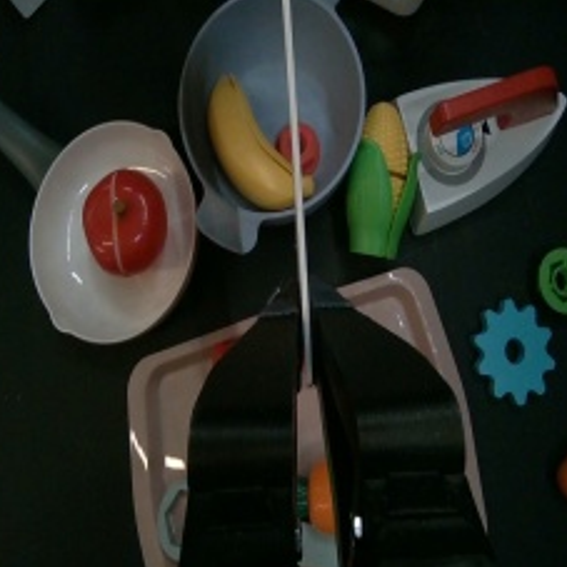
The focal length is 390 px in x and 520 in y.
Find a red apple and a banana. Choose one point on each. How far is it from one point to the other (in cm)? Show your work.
Red apple: pixel (128, 218), depth ≈ 26.0 cm
Banana: pixel (246, 146), depth ≈ 27.7 cm
Offset across the image ≈ 8.6 cm
Depth offset = 27.7 − 26.0 = 1.7 cm
Straight-line distance = √(offset across the image² + depth offset²) = √(8.6² + 1.7²) = 8.8 cm
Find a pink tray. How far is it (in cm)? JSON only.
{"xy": [168, 383], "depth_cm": 28.6}
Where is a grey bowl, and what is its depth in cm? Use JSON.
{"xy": [276, 83], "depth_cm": 31.2}
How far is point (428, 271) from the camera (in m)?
0.290
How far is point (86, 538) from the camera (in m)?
0.270
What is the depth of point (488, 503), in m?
0.262
